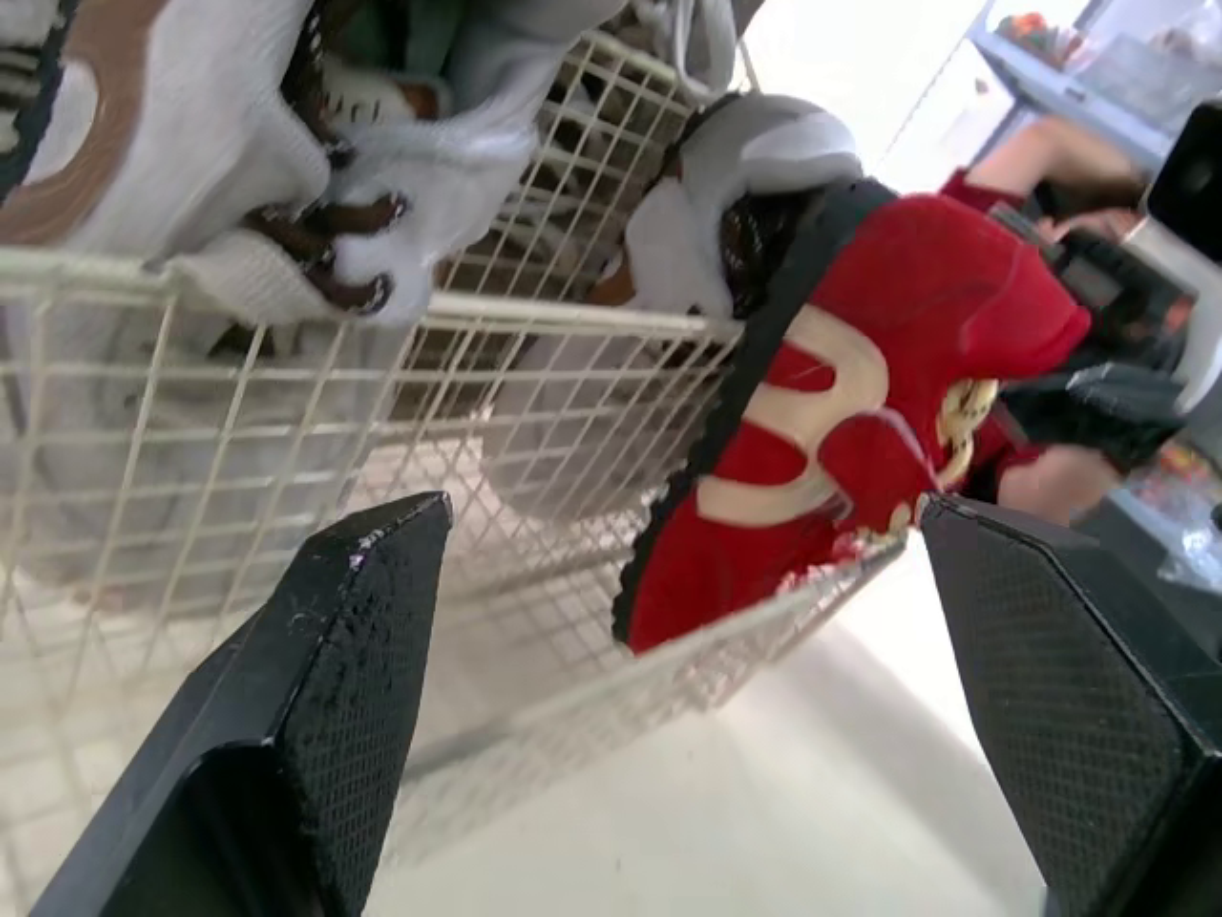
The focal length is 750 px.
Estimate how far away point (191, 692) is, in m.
0.059
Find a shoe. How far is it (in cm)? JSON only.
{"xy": [905, 304], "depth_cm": 18.6}
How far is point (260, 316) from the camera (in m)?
0.107
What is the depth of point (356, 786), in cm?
6.7
